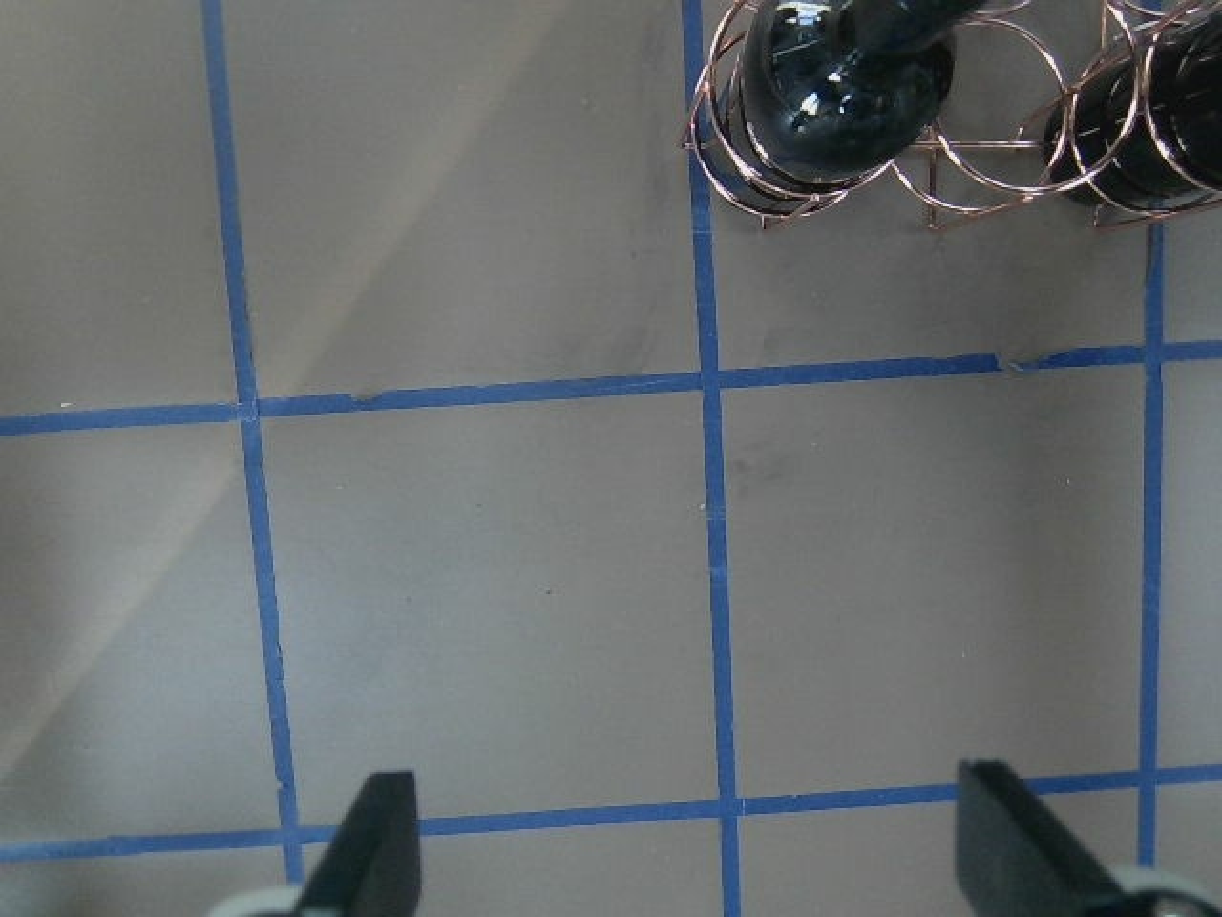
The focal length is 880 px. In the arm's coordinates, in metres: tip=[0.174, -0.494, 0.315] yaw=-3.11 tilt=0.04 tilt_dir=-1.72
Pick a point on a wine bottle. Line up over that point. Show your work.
Wine bottle: pixel (846, 77)
Spot straight below the gripper: (636, 533)
Offset right in the picture ≈ 0.064 m
Offset up in the picture ≈ 0.172 m
Picture right, in the arm's axes = (cos(yaw), sin(yaw)) = (cos(-3.11), sin(-3.11)) = (-1.000, -0.032)
Picture up, in the arm's axes = (-sin(yaw), cos(yaw)) = (0.032, -1.000)
Move = offset right × picture right + offset up × picture up = 0.064 × (-1.000, -0.032) + 0.172 × (0.032, -1.000) = (-0.058, -0.174) m
Target = tip + move = (0.174, -0.494) + (-0.058, -0.174) = (0.116, -0.668) m
Distance to move = √((-0.058)² + (-0.174)²) = 0.183 m
Lined up already (within 0.02 m)? 0.183 ≥ 0.02, so no
